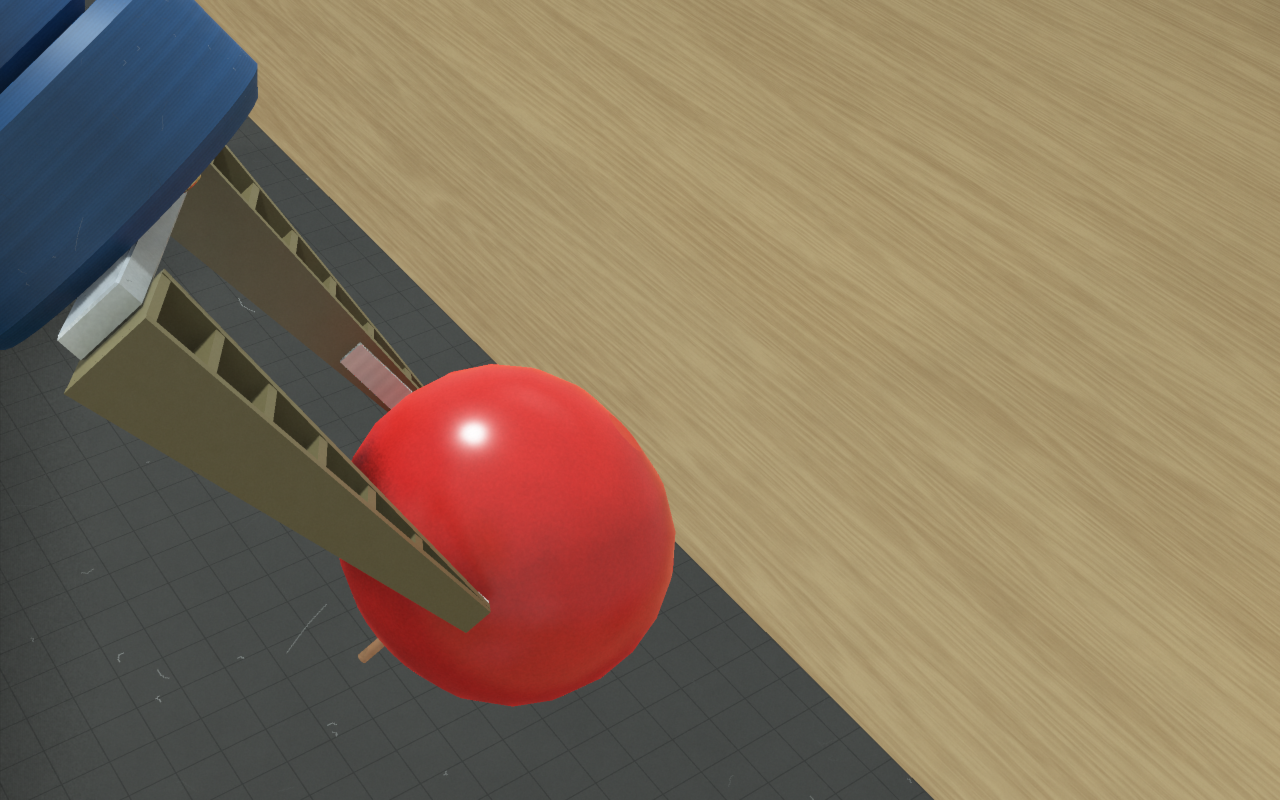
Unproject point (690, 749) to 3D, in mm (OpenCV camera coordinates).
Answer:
(17, 119, 535)

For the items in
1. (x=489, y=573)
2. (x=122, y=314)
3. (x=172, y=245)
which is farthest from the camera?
(x=172, y=245)

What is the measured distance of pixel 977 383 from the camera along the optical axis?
2.177 metres

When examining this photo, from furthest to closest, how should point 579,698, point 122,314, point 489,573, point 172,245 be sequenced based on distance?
point 172,245, point 579,698, point 489,573, point 122,314

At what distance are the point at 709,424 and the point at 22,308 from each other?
71.34 inches

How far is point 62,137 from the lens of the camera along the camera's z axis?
26.9 centimetres

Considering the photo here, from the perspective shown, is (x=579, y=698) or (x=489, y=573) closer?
(x=489, y=573)

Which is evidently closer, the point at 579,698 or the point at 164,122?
the point at 164,122

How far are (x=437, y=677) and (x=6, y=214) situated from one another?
0.424ft

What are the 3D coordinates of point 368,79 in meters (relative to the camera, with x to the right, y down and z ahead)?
(-0.472, -0.558, 2.726)

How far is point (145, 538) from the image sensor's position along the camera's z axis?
596 mm

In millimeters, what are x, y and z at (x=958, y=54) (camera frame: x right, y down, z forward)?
(594, -644, 2921)

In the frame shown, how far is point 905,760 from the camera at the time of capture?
1.679 meters

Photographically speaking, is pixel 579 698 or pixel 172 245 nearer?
pixel 579 698

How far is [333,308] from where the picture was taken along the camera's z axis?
0.367 meters

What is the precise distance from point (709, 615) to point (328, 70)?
2328 millimetres

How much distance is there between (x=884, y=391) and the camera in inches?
84.74

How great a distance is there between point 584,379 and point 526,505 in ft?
5.972

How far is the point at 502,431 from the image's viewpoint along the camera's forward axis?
32.4 centimetres

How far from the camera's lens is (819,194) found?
2525mm

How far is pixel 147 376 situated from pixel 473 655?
97mm

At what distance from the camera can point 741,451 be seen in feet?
6.699

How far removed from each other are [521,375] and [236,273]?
0.074 metres
